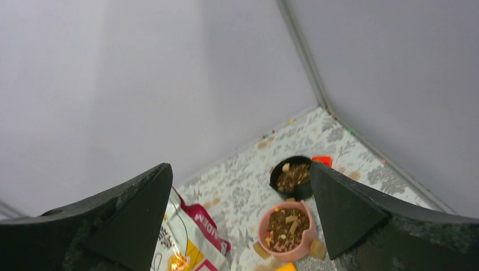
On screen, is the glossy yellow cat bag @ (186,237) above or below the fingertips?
below

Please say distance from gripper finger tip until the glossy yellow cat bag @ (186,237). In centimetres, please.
about 43.4 cm

